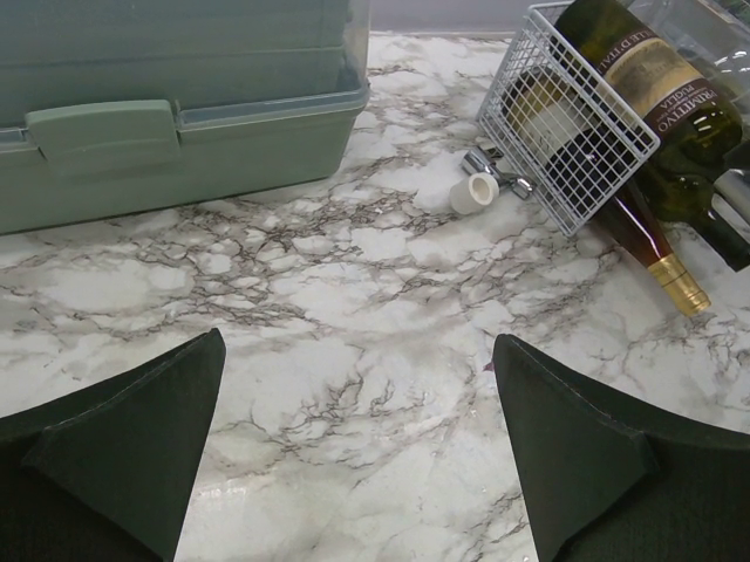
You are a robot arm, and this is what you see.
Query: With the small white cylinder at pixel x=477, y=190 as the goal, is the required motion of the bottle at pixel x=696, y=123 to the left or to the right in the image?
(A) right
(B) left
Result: (B)
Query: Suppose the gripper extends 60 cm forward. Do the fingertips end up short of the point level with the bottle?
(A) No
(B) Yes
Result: (A)
